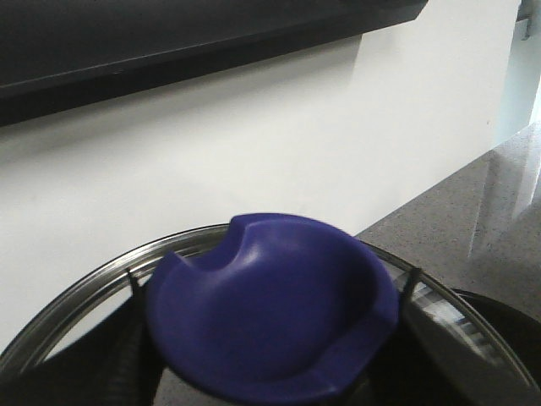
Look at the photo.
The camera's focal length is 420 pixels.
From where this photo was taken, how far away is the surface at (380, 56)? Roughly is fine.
0.50 meters

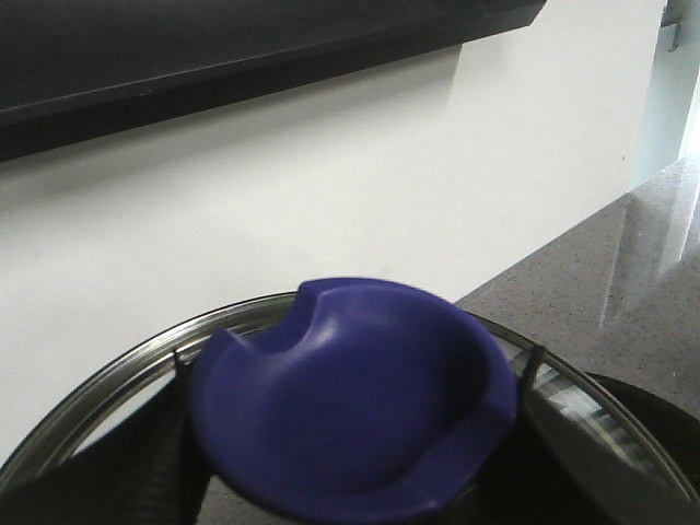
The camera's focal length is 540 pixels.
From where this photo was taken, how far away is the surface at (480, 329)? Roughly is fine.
0.10 meters

